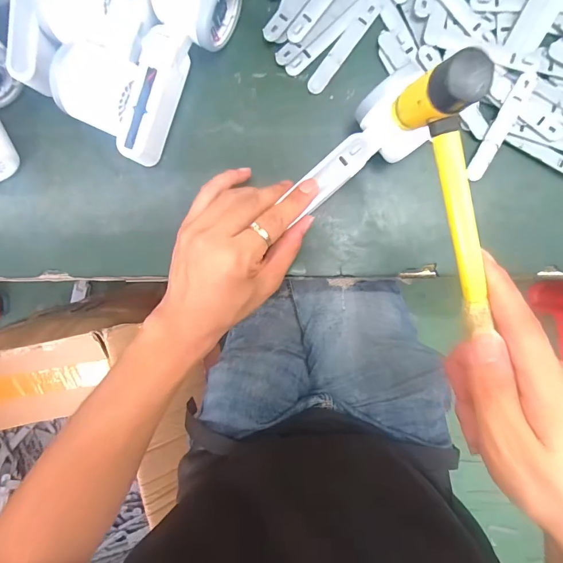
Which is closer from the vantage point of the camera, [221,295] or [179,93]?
[221,295]

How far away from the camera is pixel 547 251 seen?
1.092ft

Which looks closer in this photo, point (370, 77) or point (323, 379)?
point (370, 77)

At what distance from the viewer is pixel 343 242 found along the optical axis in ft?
1.099

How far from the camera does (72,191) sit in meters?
0.337

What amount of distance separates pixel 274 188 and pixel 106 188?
16.1 centimetres

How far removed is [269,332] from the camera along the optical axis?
0.500 metres

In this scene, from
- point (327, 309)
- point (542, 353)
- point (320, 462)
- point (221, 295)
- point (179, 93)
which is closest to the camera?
point (542, 353)

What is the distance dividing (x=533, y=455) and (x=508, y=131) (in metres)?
0.265

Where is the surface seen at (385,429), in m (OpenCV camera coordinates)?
(0.126, 0.180, 0.441)

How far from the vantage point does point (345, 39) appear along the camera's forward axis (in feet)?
1.055

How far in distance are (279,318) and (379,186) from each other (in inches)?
9.48

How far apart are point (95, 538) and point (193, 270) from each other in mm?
220

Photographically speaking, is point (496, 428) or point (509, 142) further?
point (509, 142)

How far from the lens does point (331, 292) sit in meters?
0.439

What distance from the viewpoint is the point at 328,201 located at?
327mm

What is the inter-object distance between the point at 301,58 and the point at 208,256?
205 mm

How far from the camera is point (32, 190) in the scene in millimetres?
336

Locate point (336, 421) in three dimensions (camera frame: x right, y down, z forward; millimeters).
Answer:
(67, 171, 444)

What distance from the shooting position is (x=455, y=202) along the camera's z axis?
202 mm

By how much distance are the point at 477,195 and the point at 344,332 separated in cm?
20.5

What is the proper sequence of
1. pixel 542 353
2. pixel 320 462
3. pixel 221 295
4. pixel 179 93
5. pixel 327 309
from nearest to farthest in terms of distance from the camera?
pixel 542 353 → pixel 221 295 → pixel 179 93 → pixel 320 462 → pixel 327 309

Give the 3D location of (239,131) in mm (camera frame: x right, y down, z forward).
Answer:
(-38, -137, 334)
